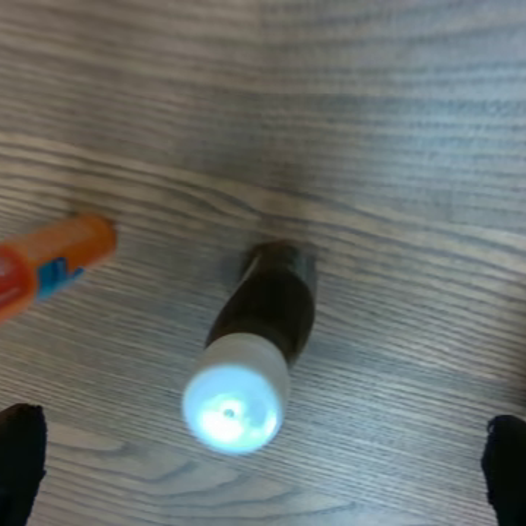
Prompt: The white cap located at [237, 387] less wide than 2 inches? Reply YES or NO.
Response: YES

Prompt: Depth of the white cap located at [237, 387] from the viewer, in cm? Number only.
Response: 12.8

